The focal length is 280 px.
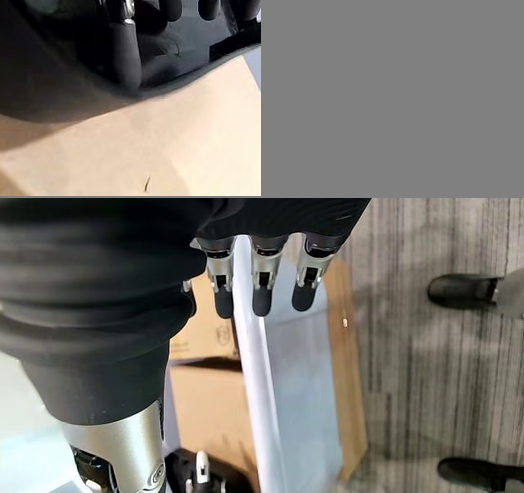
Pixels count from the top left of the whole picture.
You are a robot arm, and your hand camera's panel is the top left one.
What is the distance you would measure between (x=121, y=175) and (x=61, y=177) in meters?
0.032

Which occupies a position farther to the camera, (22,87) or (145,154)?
(145,154)

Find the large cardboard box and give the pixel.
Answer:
(189, 184)

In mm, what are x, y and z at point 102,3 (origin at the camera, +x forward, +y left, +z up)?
(110, 11, 36)

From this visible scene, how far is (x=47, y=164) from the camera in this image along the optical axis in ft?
0.484

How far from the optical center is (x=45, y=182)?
0.145 m

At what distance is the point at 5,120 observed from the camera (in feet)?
0.467

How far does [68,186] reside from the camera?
14.9 centimetres

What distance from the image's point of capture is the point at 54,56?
0.123m

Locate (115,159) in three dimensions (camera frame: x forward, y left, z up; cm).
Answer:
(16.6, 0.7, -3.4)

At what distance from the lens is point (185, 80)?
0.488 ft

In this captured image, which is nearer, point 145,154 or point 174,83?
point 174,83

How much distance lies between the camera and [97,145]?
0.162 meters

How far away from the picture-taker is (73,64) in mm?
124

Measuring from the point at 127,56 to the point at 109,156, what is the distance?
0.068m
